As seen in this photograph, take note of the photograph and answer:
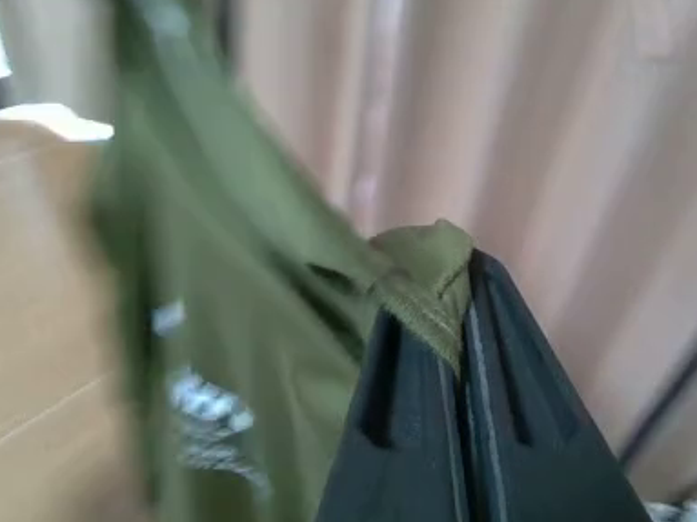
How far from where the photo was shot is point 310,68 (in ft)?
3.04

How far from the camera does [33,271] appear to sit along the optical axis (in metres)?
1.38

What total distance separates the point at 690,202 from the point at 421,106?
381 millimetres

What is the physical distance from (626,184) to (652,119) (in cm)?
9.4

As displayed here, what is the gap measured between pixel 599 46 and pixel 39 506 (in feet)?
3.53

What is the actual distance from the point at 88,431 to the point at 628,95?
3.372 ft

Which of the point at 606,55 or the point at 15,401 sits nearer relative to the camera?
the point at 606,55

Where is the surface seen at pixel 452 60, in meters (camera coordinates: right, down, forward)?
(0.141, -0.267, 0.803)

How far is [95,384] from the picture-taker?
46.36 inches

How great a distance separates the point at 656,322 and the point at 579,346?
5.48 inches

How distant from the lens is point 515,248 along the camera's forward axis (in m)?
0.91

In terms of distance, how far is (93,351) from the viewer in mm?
1234

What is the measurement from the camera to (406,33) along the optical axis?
0.79 meters

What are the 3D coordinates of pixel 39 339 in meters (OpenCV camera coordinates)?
(-0.614, 0.158, 1.250)

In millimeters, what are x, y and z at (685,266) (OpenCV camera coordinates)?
(447, 7, 757)

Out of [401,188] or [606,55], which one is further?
[401,188]

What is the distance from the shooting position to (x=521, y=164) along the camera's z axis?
0.81m

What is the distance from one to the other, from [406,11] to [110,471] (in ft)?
2.87

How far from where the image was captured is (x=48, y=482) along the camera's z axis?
1.03 metres

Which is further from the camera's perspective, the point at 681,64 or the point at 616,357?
the point at 616,357

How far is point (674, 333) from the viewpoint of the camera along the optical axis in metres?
0.82
